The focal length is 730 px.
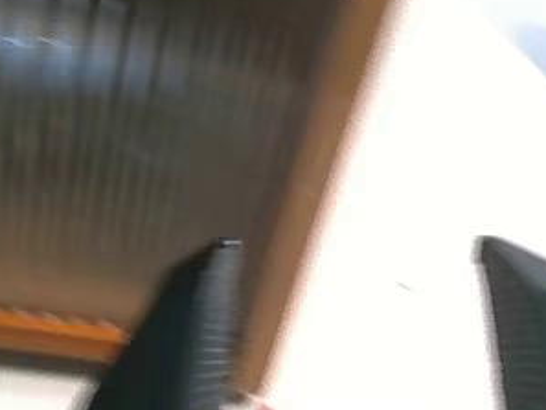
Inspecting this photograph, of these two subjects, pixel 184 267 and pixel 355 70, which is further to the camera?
pixel 355 70

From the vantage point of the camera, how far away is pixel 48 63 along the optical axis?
15.6cm

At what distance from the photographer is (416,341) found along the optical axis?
0.250 meters

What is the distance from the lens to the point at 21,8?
5.84 inches

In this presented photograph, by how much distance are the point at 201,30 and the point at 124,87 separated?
0.073ft

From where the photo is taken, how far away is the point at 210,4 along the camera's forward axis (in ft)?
0.484

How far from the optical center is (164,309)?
3.47 inches

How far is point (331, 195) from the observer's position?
172mm

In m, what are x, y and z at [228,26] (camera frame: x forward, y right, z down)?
(0.150, -0.009, -0.037)

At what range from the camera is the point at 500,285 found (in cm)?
9.9

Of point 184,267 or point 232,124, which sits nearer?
point 184,267

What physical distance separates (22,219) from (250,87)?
0.223ft

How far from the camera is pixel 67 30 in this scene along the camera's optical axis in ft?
0.498

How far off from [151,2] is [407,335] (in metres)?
0.153

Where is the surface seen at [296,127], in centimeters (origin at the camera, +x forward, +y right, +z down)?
(16.4, 0.6, -1.7)

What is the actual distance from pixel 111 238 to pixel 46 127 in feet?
0.111

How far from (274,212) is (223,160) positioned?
0.018 metres

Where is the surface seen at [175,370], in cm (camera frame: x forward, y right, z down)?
(7.9, -1.0, 1.8)

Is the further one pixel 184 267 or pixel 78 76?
pixel 78 76

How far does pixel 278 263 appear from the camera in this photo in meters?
0.183

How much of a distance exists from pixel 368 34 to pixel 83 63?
6.0cm
